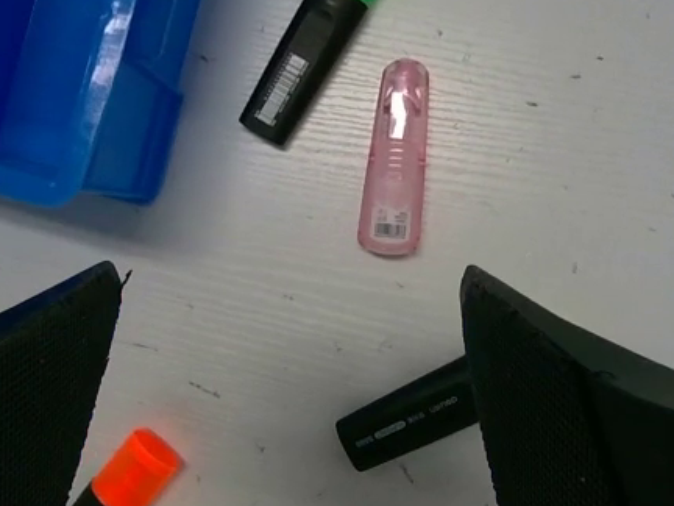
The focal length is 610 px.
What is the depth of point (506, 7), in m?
0.270
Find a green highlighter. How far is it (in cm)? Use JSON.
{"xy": [322, 30], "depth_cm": 26.6}
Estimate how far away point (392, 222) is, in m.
0.259
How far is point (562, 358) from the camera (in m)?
0.090
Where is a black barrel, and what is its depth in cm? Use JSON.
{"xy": [407, 417], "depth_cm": 25.6}
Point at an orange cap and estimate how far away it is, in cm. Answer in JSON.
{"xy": [134, 472], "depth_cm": 26.6}
